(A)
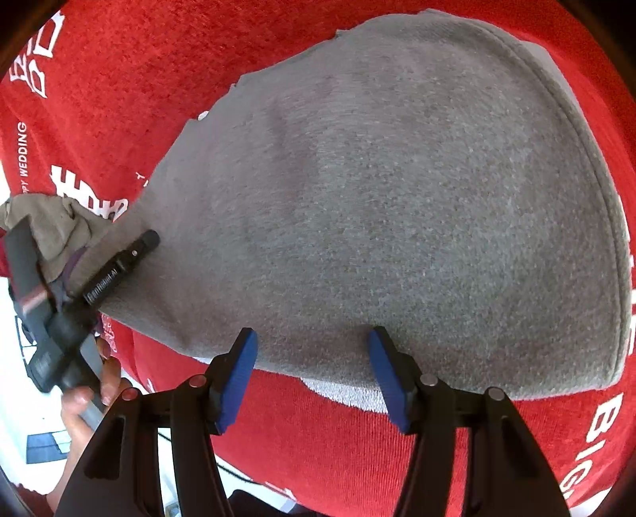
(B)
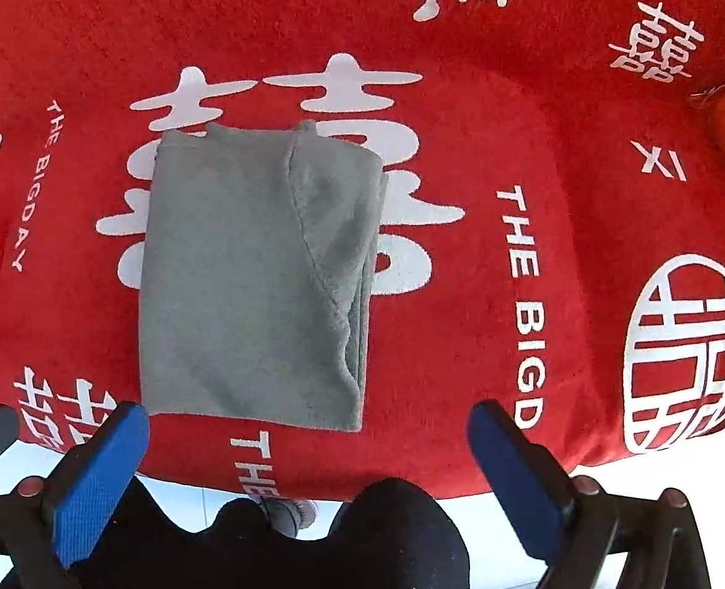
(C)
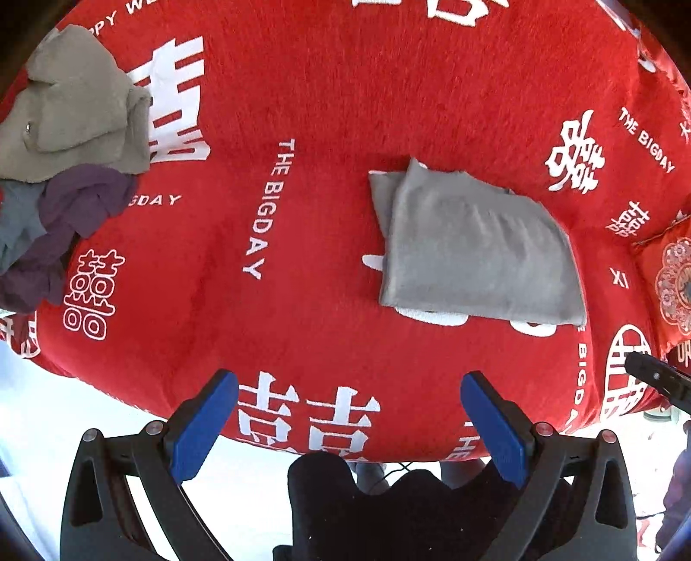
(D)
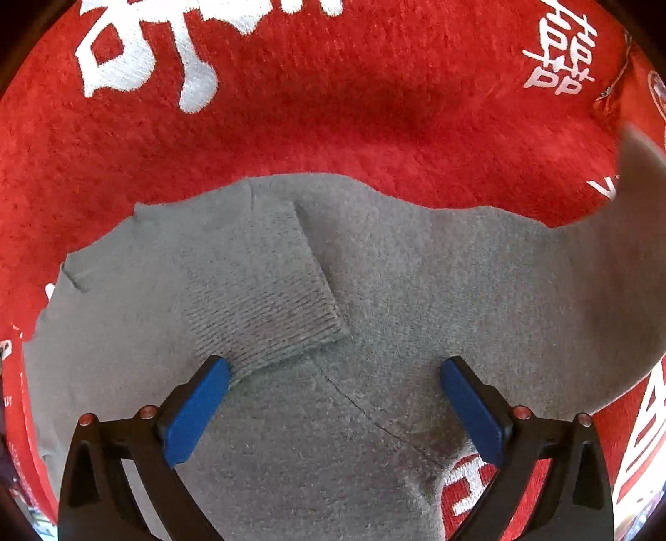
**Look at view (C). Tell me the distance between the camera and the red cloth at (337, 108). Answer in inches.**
14.7 inches

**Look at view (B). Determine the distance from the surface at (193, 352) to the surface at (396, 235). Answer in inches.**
8.3 inches

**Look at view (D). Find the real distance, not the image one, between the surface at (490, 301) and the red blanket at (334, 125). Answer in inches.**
5.9 inches

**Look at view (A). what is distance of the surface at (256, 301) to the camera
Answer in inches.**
6.0 inches

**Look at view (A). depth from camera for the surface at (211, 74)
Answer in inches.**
7.3 inches

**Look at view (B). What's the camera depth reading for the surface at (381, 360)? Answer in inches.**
13.4 inches

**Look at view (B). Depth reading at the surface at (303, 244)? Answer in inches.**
11.7 inches

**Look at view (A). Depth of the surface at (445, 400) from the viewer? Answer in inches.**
2.5 inches

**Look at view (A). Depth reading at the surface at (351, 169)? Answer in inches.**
5.1 inches

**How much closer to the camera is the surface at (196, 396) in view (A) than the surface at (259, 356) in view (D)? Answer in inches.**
1.7 inches

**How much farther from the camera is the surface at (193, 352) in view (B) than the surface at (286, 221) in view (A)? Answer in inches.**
5.6 inches

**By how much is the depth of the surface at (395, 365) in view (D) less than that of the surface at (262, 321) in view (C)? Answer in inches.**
9.9 inches

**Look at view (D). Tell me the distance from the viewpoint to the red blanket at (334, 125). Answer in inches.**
6.0 inches

